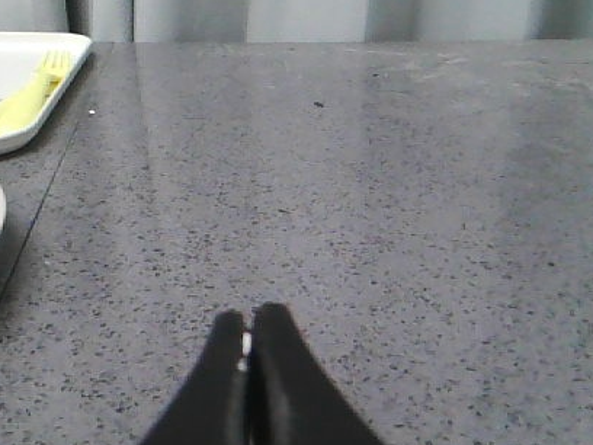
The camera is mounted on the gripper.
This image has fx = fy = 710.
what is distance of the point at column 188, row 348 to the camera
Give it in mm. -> 268 mm
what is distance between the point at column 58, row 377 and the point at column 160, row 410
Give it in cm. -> 4.0 cm
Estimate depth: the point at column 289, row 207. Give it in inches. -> 14.8 in
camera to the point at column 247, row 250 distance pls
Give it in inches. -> 13.1 in
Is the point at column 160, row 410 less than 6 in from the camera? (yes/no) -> No
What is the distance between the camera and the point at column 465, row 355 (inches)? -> 10.8 in
